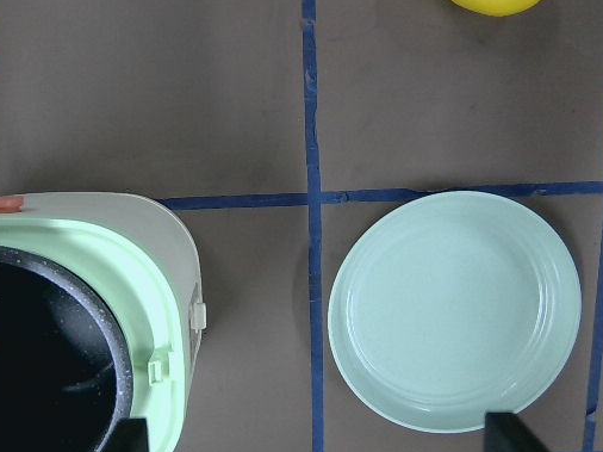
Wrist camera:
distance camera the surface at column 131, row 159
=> Depth: 42.7 centimeters.
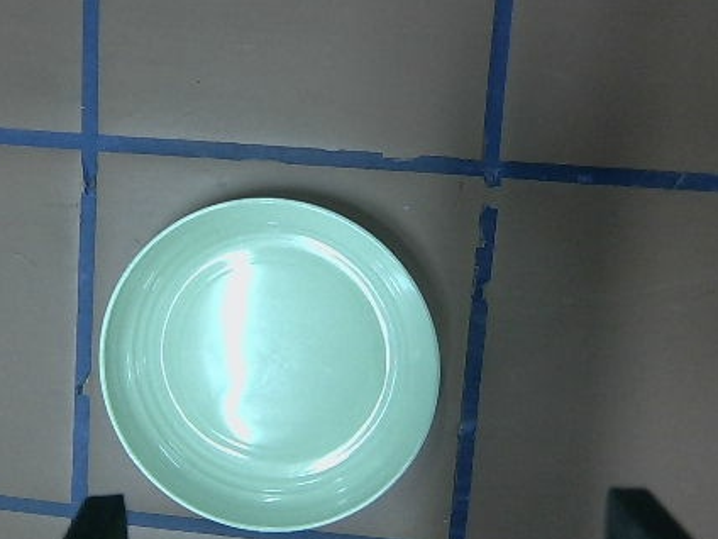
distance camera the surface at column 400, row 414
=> Depth: 48.6 centimeters.
